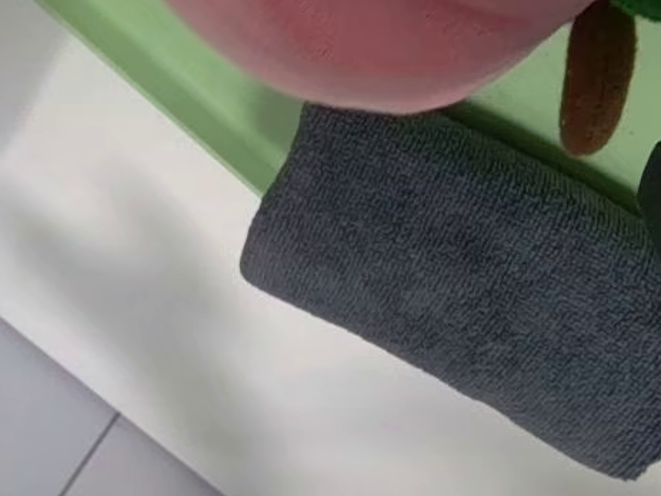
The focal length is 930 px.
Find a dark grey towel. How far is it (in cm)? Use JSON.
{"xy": [447, 248], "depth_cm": 22.5}
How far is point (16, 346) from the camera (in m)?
0.702
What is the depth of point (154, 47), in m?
0.303
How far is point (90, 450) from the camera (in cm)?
70.5
